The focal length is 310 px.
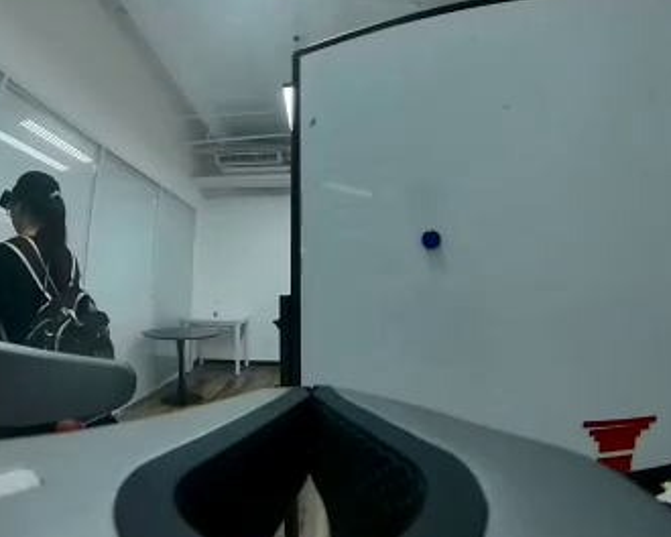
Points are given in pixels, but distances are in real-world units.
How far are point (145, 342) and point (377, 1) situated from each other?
12.140ft

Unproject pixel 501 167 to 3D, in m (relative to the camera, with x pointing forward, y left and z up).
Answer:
(0.458, -0.274, 0.159)

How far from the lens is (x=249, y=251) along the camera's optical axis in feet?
13.739

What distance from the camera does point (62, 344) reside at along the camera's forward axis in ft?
2.344

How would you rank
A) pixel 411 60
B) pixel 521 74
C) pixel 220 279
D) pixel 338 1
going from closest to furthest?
pixel 521 74
pixel 411 60
pixel 338 1
pixel 220 279

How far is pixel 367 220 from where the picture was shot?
54.2 cm

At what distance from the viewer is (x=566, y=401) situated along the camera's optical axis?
0.404 meters

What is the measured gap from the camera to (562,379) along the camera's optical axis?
410 mm

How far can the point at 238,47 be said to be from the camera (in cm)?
230.0

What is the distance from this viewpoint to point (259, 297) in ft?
13.470

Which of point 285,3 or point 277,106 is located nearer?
point 285,3

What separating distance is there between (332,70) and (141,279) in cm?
297.2

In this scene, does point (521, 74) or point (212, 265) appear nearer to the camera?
point (521, 74)

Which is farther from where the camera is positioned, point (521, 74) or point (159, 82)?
point (159, 82)

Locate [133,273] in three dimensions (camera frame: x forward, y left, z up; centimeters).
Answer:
(264.2, 195.8, -8.2)

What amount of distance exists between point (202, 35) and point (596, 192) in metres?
3.023

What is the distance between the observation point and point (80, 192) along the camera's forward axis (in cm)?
191.2

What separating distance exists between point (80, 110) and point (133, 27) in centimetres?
106.0

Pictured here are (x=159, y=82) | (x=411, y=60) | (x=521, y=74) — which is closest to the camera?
(x=521, y=74)

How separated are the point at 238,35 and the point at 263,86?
2.310 ft

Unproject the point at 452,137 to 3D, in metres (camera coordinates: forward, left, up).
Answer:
(0.490, -0.206, 0.223)

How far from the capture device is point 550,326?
42.3 cm

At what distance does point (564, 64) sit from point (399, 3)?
2127mm
